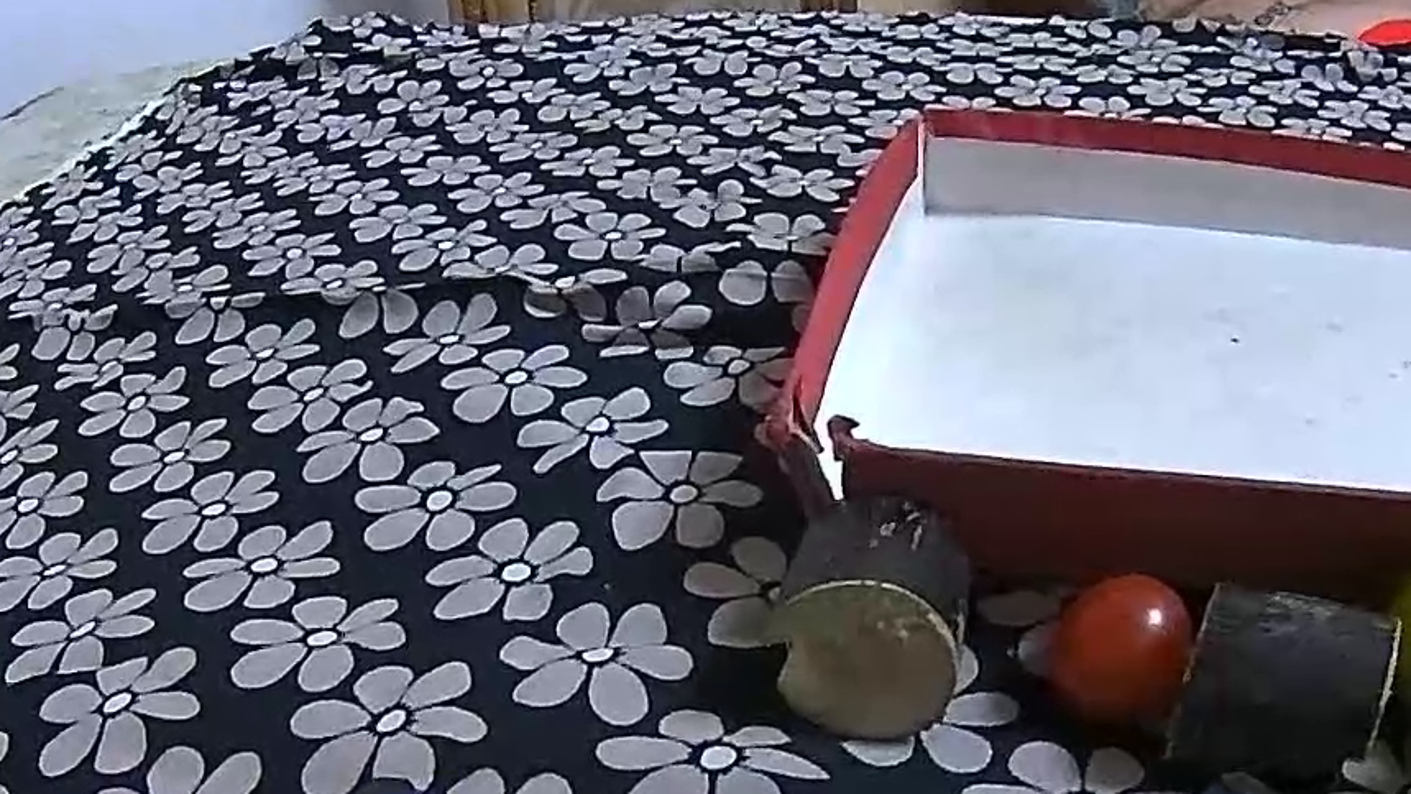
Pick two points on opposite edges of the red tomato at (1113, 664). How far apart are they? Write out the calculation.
Actual span ≈ 2.8 cm
Edge pixels: (1091, 720), (1149, 575)
Apparent span = √((1149 − 1091)² + (720 − 575)²) = 156 px
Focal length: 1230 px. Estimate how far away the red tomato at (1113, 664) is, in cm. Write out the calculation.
Distance = focal length × actual span / apparent span = 1230 × 2.8 / 156 = 22.1 cm
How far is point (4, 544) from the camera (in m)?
0.27
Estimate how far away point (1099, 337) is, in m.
0.33
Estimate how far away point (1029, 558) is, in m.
0.24
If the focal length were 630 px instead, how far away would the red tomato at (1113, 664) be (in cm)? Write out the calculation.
Distance = focal length × actual span / apparent span = 630 × 2.8 / 156 = 11.3 cm
